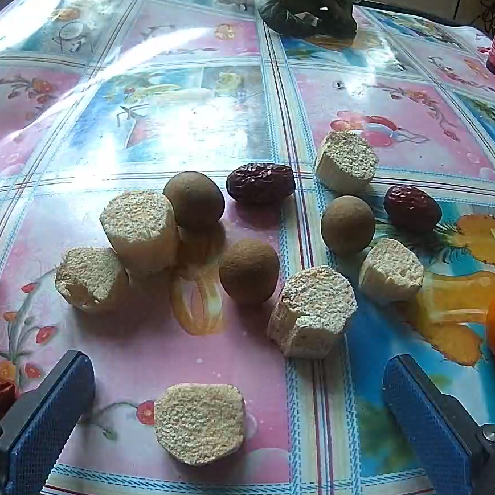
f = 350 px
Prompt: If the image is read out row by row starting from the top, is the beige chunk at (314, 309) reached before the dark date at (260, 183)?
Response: no

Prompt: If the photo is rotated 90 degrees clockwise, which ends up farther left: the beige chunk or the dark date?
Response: the beige chunk

